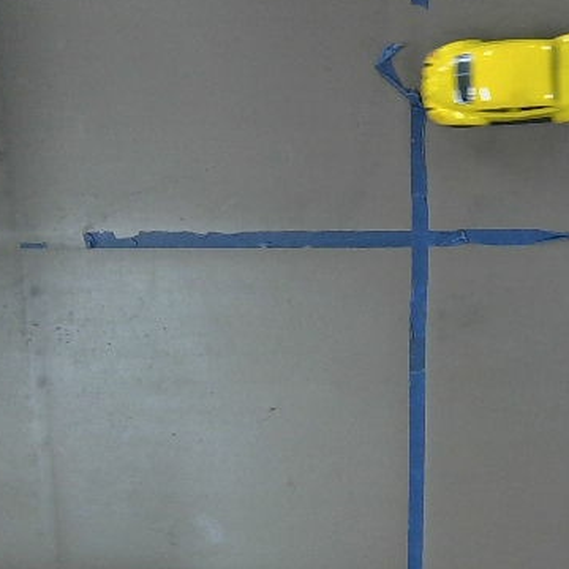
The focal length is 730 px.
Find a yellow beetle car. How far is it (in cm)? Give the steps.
Pixel: (558, 78)
Opposite edges: (514, 39), (520, 121)
Size in the image = sqrt((520 - 514)**2 + (121 - 39)**2) = 82 px
Real size ~ 4.6 cm
Distance from the camera = focal length * real size / size in the image = 730 * 4.6 / 82 = 41.0 cm
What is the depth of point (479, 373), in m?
0.465
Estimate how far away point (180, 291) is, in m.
0.463
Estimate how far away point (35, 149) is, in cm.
44.9
